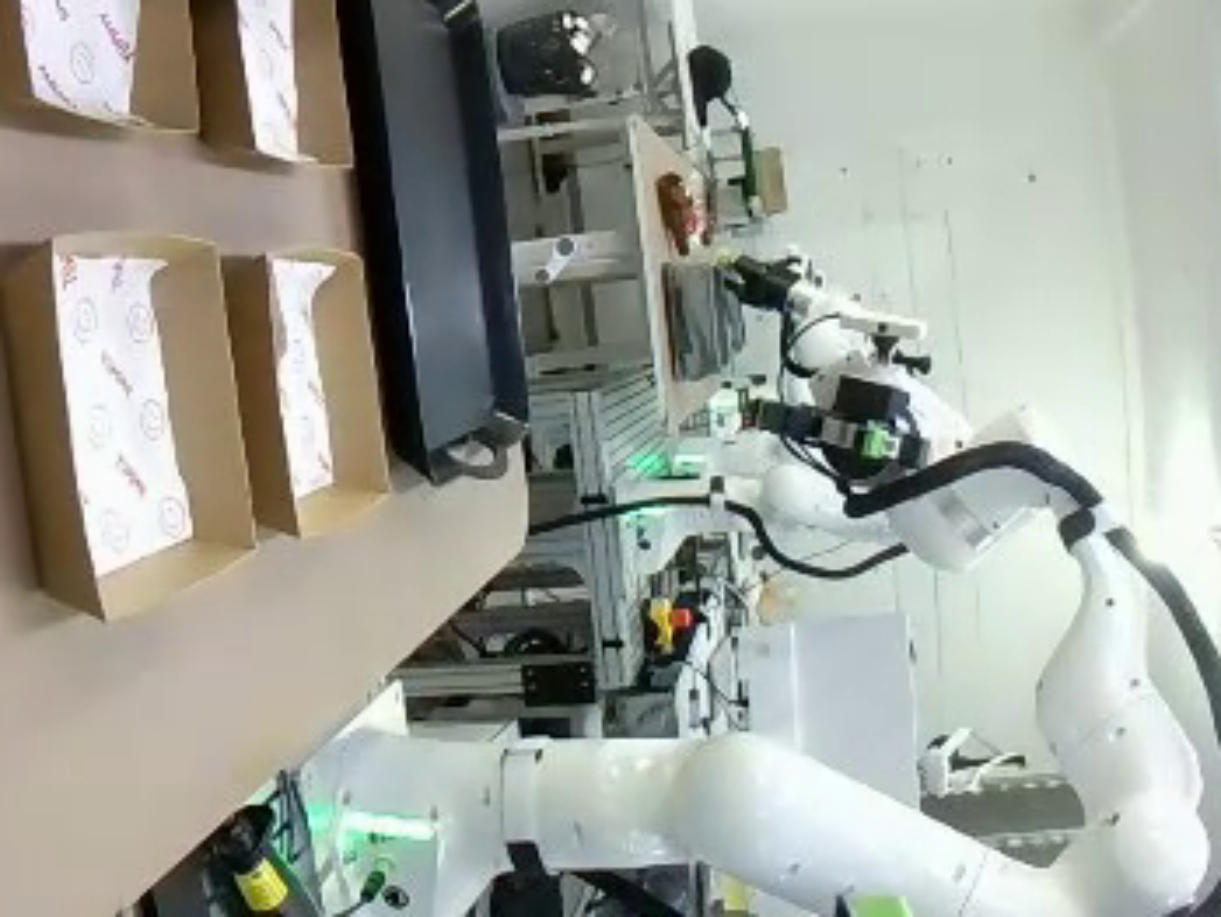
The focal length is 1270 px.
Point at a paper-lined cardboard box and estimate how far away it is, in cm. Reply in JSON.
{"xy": [36, 278], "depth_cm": 44.2}
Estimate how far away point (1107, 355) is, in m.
4.32
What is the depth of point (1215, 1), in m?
3.36
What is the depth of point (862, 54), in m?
4.20
